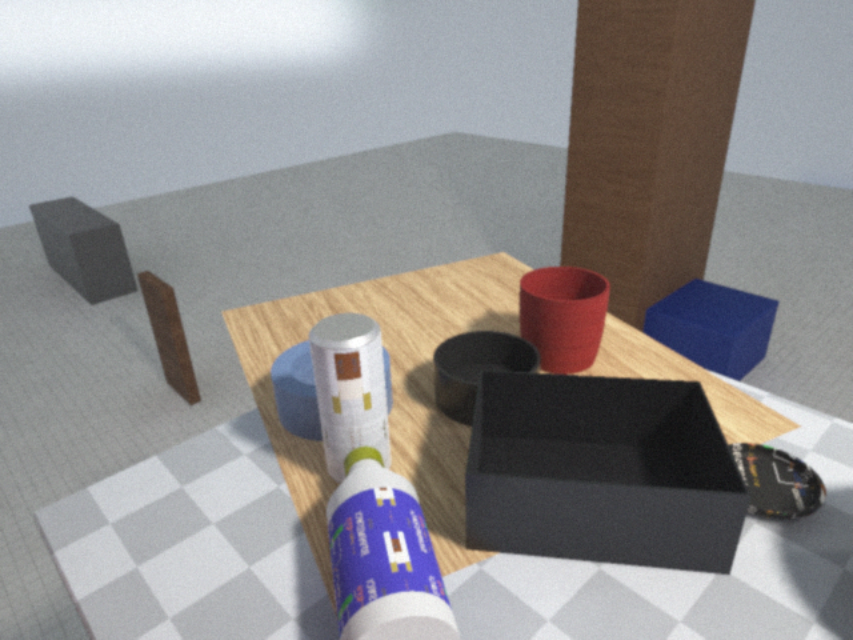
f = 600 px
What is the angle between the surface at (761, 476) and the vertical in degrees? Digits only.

90

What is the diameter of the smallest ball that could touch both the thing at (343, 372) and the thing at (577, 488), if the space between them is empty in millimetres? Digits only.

70

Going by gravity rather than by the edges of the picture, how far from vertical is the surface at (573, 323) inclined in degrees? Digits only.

1

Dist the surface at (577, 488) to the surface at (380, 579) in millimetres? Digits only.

138

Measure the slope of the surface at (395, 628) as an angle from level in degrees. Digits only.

90

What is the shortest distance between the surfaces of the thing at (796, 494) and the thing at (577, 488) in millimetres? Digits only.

7

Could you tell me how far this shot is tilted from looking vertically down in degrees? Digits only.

63

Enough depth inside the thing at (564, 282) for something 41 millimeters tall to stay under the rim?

yes

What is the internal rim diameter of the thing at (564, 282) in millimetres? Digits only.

84

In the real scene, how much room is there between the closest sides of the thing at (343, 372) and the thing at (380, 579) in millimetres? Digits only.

6

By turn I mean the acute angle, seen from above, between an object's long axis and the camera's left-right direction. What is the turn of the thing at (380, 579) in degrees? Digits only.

77

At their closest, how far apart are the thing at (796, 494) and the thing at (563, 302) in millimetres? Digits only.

158

